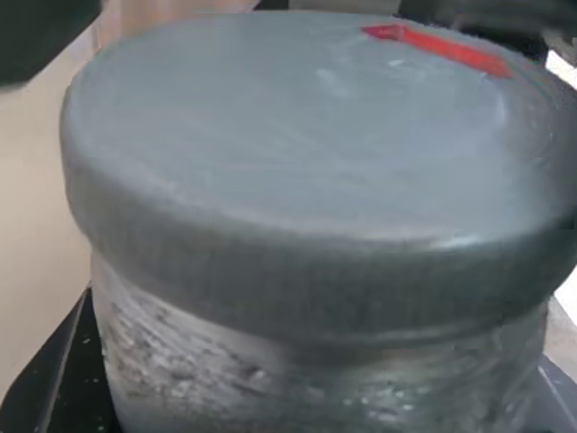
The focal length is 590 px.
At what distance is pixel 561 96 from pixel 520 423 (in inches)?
1.31

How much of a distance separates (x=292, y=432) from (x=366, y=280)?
1.7 centimetres

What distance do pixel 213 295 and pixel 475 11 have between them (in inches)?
2.17

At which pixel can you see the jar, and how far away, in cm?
[312, 403], 5.3 cm

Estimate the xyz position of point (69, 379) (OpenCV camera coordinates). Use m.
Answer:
(-0.024, 0.018, 0.063)

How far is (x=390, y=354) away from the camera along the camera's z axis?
5.2 centimetres

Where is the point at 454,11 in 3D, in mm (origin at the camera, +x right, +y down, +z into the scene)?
(22, -28, 83)

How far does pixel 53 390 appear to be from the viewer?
6.2cm

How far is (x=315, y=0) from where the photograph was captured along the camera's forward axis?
0.320ft

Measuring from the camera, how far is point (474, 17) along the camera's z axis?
0.081 meters

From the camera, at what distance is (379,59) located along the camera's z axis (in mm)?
64

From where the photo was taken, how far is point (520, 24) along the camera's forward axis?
3.12 inches

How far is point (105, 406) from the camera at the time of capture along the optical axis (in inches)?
2.36

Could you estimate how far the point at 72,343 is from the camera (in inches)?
2.67
